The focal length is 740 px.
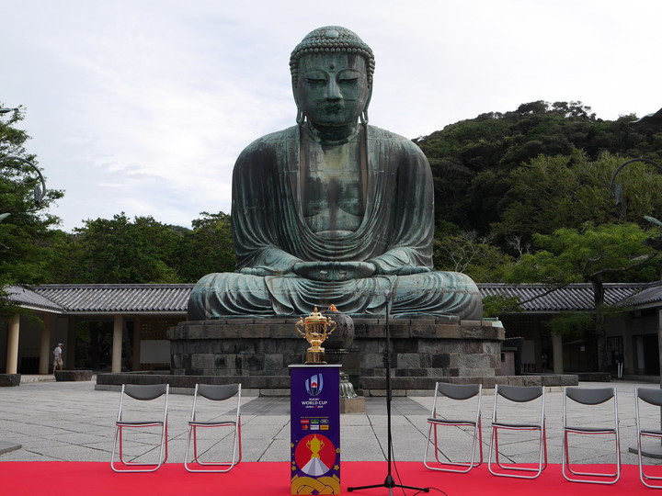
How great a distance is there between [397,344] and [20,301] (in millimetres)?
13053

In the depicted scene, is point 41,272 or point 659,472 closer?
point 659,472

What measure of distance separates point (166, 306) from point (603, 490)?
2150 centimetres

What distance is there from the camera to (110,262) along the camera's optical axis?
103 feet

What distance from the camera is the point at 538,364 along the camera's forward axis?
25547 millimetres

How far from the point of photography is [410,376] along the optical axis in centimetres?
1202

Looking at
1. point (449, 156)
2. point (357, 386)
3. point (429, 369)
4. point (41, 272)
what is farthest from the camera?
point (449, 156)

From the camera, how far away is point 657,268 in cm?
2370

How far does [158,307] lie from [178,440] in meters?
18.6

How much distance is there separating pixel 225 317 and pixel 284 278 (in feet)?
4.07

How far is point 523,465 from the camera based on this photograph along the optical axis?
217 inches

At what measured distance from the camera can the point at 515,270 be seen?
2141cm

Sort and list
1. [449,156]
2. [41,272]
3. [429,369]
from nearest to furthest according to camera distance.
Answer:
1. [429,369]
2. [41,272]
3. [449,156]

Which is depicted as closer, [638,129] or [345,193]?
[345,193]

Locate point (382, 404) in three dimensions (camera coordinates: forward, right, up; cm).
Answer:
(994, 69, -212)

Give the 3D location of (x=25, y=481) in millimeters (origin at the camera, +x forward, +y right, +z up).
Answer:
(4840, -2009, -1538)

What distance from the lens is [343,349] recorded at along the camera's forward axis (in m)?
9.97

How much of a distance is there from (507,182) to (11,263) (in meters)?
27.3

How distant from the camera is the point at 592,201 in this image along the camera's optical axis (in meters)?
32.3

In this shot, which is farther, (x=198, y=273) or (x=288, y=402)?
(x=198, y=273)

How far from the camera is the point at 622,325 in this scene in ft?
78.7

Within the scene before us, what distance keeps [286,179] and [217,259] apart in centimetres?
1972

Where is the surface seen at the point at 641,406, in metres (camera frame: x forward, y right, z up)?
(10.70, 4.51, -2.31)
